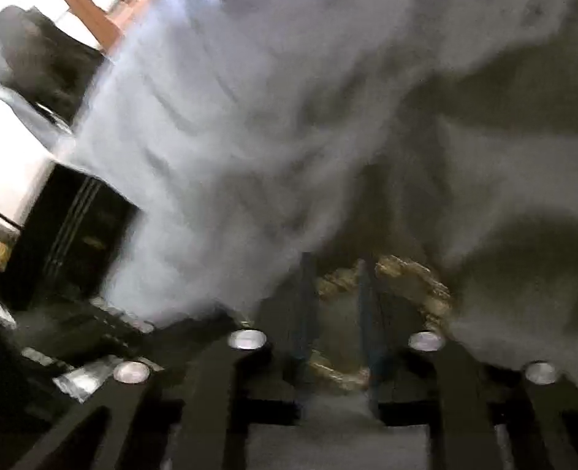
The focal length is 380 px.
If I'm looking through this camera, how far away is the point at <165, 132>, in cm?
The camera is separated from the point at <165, 132> by 37.0 cm.

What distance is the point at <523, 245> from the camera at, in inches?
In this image, the depth of the point at <523, 245> is roughly 4.5 in.

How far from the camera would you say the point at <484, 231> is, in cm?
From the lens, the point at <484, 231> is about 12.7 cm away.

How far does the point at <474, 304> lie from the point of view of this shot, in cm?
The point at <474, 304> sits 12.8 cm from the camera.

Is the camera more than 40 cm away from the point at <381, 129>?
no

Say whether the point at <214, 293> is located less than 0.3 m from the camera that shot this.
yes

